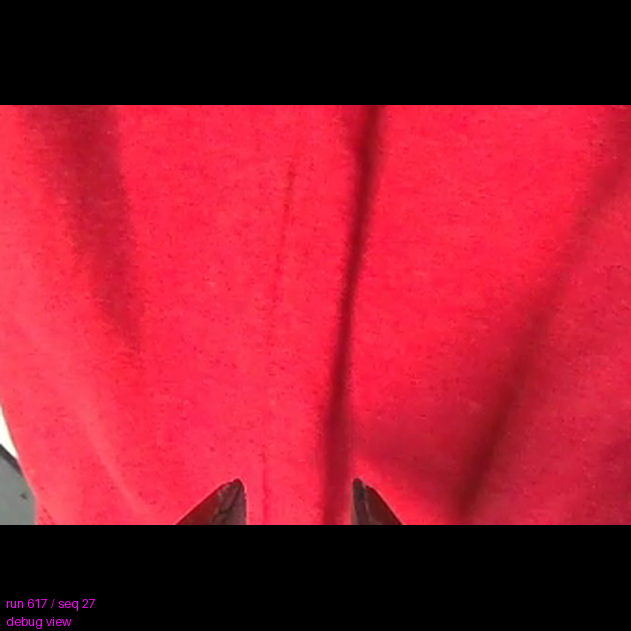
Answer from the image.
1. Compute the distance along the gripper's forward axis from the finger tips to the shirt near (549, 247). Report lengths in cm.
1.6 cm
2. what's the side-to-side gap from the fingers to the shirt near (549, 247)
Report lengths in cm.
right: 4.3 cm
